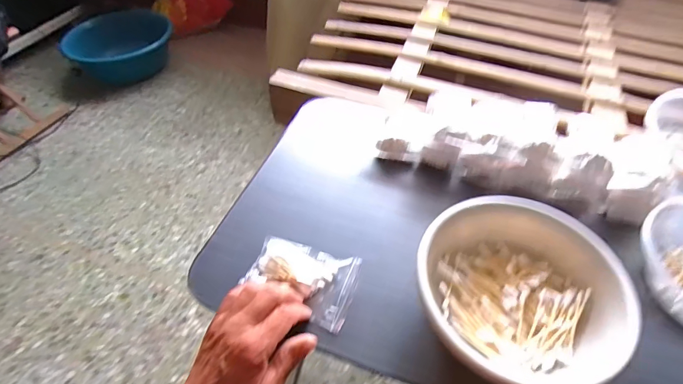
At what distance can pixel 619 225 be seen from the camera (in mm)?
480

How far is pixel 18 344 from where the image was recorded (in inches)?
33.98

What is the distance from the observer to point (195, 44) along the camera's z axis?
5.523 ft

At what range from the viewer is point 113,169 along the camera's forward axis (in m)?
1.22

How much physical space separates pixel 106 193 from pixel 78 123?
0.37 metres

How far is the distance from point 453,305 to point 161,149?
3.767ft

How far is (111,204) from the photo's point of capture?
45.08 inches

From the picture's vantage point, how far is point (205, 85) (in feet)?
5.04

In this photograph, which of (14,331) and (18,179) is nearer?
(14,331)

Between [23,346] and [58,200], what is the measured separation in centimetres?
43.6

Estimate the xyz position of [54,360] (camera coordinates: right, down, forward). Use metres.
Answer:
(-0.616, 0.361, 0.847)

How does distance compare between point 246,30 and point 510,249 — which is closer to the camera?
point 510,249

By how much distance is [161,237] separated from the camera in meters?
1.06

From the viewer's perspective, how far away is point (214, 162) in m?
1.25

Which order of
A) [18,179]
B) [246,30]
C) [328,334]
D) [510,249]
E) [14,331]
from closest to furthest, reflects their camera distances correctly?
[328,334] → [510,249] → [14,331] → [18,179] → [246,30]

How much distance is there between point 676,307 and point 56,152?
151.2cm

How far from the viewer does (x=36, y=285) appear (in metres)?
0.97

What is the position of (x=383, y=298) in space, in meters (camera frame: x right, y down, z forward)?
(0.046, 0.118, 0.436)

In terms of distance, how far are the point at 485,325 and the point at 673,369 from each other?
19.0 cm

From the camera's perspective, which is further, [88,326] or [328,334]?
[88,326]

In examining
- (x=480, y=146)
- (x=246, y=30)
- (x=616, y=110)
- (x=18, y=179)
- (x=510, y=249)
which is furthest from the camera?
(x=246, y=30)

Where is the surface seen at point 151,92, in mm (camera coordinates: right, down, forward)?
(-724, -377, 1498)

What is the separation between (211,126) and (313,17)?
49.6 centimetres
